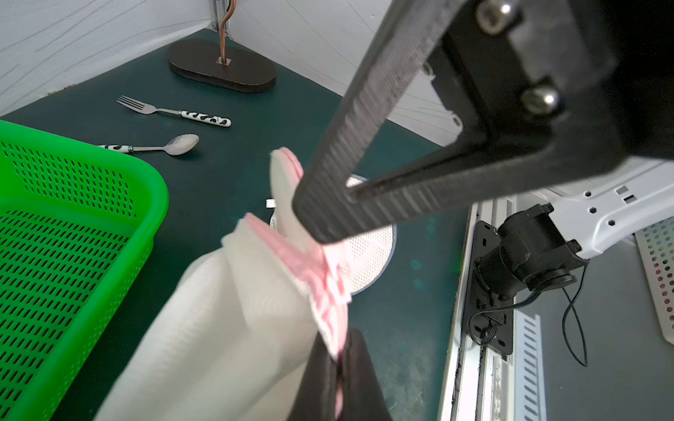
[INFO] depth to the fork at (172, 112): 46.8 centimetres
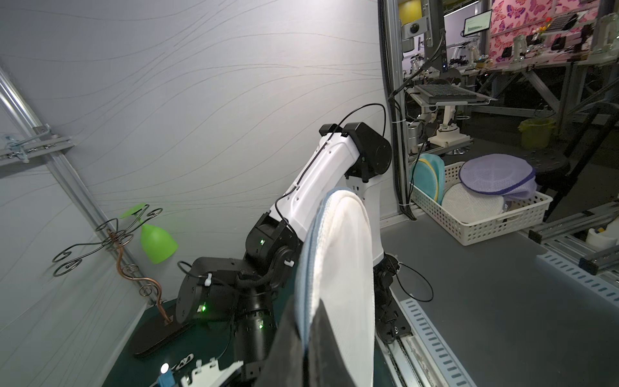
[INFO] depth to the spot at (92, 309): 63.4 centimetres
